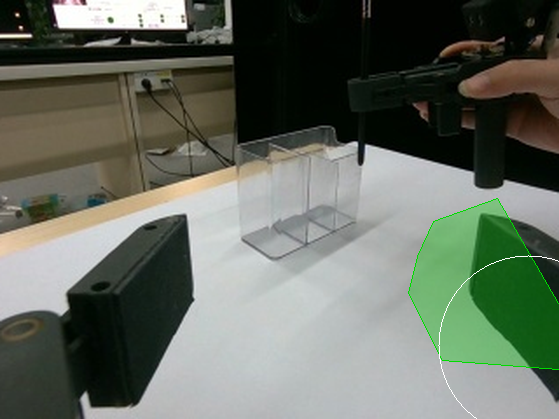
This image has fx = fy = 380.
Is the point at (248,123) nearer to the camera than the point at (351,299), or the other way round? the point at (351,299)
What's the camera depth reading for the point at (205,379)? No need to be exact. 25 cm
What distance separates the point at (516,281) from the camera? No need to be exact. 8 cm
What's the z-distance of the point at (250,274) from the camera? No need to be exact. 35 cm
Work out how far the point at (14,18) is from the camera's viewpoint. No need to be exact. 178 cm
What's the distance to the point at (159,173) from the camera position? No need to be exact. 214 cm
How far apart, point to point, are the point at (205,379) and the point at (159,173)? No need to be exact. 201 cm
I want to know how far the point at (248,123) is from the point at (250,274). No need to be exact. 132 cm
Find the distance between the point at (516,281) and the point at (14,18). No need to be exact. 229 cm
